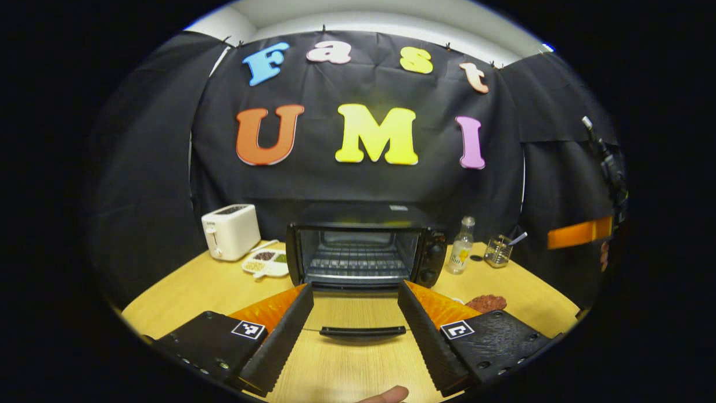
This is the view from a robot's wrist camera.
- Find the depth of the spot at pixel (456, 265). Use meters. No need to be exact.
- 0.43 meters
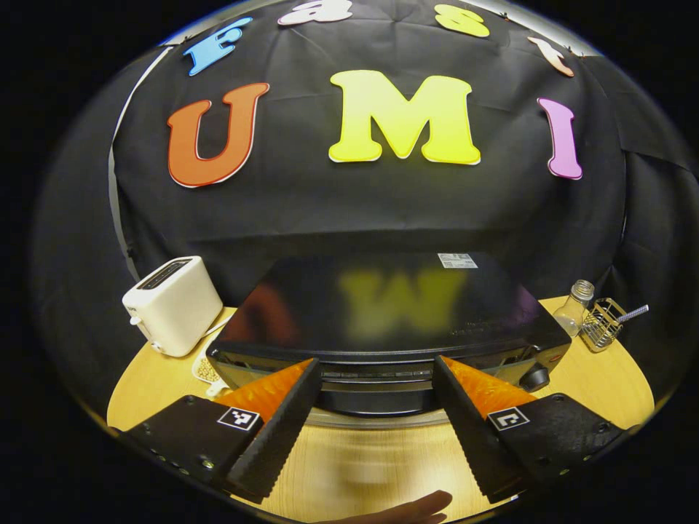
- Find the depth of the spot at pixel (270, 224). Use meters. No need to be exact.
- 0.47 meters
